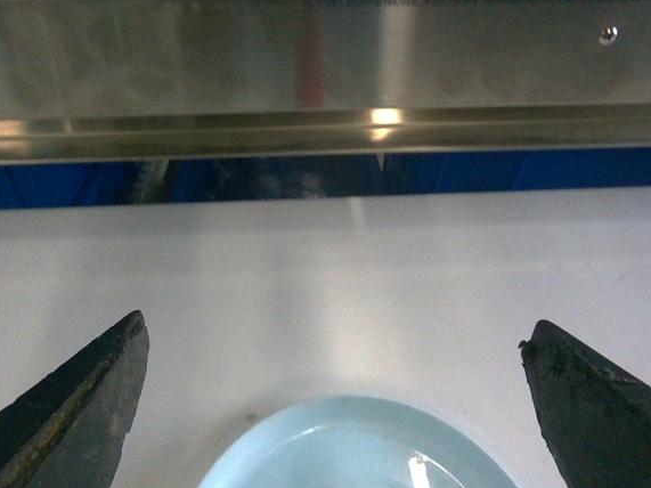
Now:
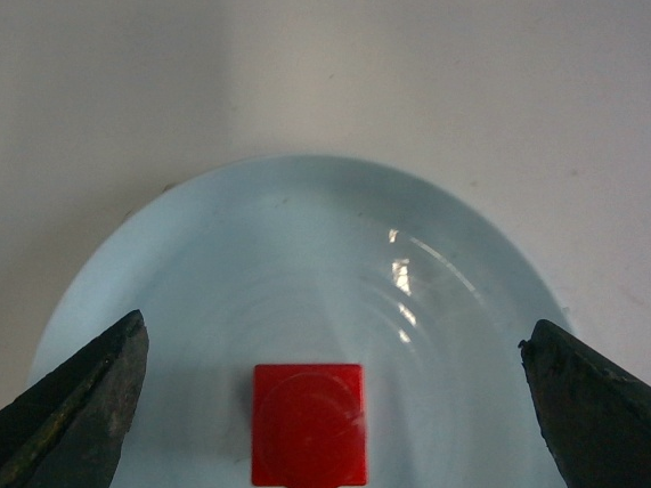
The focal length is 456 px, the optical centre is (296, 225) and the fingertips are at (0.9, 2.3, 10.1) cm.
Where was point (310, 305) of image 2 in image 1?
out of view
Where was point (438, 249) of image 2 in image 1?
[444, 464]
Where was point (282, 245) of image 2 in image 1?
[331, 463]
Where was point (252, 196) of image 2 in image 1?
[309, 425]
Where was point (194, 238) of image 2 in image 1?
[269, 458]
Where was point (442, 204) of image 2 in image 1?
[443, 431]
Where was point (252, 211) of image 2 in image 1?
[309, 436]
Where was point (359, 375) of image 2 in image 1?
out of view
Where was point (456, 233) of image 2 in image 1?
[455, 452]
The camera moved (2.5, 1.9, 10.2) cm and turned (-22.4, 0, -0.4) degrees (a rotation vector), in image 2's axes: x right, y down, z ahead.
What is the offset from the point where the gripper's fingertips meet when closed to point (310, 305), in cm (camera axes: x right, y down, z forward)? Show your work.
Match in image 1: out of view, so can't triangulate
Estimated depth ≈ 17.1 cm
Right of the camera = (x − centre x) × depth / focal length = (310 − 296) × 17.1 / 456 = 0.5 cm
Down from the camera = (y − centre y) × depth / focal length = (305 − 225) × 17.1 / 456 = 3.0 cm
From the fingertips = (right, down, depth) − fingertips = (0.5, 3.0, 17.1) − (0.9, 2.3, 10.1) = (-0.4, 0.7, 7.0) cm
If I closed now, would that point be between the fingertips? no
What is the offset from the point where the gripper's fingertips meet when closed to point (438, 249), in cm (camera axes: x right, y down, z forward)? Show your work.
Match in image 1: (444, 464)
Lens distortion: small, but the parallax is too slight for a reliable depth
Estimated depth ≈ 17.4 cm
Right of the camera = (x − centre x) × depth / focal length = (438 − 296) × 17.4 / 456 = 5.4 cm
Down from the camera = (y − centre y) × depth / focal length = (249 − 225) × 17.4 / 456 = 0.9 cm
From the fingertips = (right, down, depth) − fingertips = (5.4, 0.9, 17.4) − (0.9, 2.3, 10.1) = (4.5, -1.4, 7.3) cm
If I closed now, would that point be between the fingertips? no
